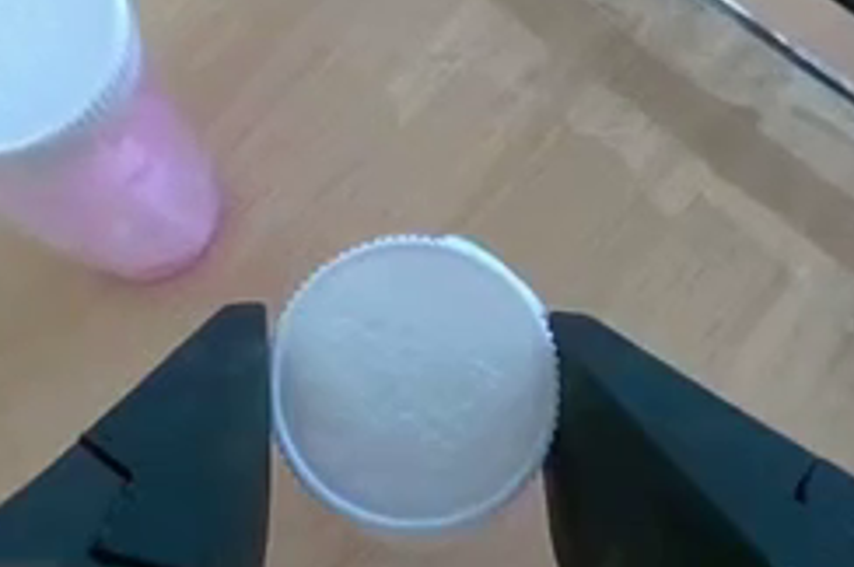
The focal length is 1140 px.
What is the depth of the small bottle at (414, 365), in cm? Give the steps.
Real size ≈ 2.6 cm
Endpoints: (414, 236), (414, 533)
Apparent size = 533 − 236 = 297 px
Distance = focal length × real size / apparent size = 1140 × 2.6 / 297 = 10.0 cm
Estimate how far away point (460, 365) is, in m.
0.101
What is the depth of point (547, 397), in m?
0.100
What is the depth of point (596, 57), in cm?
17.4
